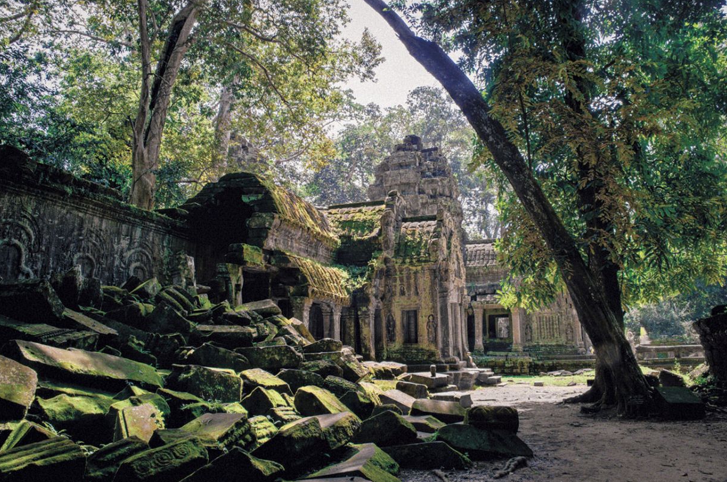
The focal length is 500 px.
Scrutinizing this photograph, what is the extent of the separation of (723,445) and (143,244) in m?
8.14

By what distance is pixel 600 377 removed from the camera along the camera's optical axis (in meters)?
8.11

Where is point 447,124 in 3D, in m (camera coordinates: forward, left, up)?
(39.31, -6.59, 9.14)

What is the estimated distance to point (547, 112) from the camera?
7.75 meters

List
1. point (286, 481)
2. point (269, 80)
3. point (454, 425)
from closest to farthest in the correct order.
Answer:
point (286, 481) < point (454, 425) < point (269, 80)

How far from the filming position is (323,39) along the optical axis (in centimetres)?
1390

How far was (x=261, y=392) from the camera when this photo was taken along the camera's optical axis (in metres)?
4.22

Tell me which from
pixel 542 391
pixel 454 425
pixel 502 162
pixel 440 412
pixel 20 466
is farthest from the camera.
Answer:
pixel 542 391

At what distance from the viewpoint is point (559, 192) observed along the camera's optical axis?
365 inches

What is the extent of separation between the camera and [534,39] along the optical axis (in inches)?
326

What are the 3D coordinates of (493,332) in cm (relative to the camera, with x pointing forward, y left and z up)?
(2713, -706, -497)

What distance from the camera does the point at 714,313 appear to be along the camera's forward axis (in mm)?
8251

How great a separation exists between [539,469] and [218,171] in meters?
16.1

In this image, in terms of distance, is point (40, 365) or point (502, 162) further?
point (502, 162)

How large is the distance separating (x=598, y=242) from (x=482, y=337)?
15.1 m

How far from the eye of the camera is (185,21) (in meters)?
12.9

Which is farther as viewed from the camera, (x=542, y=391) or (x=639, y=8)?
(x=542, y=391)

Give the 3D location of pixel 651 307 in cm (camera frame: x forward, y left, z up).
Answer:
(3647, -2106, -489)

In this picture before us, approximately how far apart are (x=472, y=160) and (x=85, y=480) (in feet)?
25.4

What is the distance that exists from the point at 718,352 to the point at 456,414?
5.16 meters

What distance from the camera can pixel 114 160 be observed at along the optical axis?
49.3 ft

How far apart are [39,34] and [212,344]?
12.6 m

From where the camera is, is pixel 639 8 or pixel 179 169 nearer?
pixel 639 8
